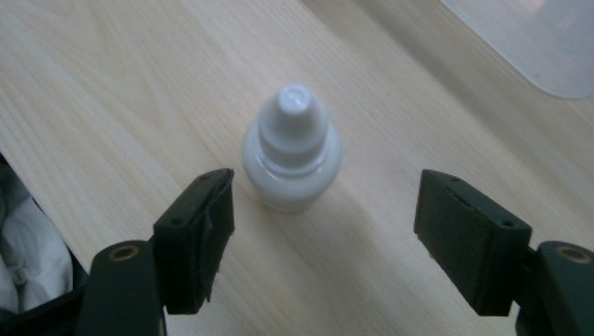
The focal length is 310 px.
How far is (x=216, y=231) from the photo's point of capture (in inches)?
3.17

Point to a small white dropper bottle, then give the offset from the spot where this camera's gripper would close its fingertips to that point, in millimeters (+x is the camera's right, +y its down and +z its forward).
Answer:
[293,157], offset (-10, -9, -40)

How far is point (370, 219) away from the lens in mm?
139

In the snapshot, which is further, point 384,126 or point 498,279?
point 384,126

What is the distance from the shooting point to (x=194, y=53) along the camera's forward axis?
151 millimetres

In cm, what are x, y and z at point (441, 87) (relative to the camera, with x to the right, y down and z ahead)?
(7.3, -4.1, 15.3)

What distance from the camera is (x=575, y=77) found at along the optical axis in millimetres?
157

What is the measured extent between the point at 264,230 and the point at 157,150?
0.203 ft

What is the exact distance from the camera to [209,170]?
140mm

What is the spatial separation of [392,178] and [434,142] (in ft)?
0.093

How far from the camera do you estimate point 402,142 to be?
147 mm

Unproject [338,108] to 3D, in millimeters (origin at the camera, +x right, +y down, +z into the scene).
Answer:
(20, -29, 149)

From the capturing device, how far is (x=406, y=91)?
152mm

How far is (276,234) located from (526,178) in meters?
0.123

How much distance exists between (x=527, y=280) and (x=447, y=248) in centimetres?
2.0

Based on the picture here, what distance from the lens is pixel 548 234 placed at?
0.464ft

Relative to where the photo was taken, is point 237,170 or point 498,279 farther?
point 237,170
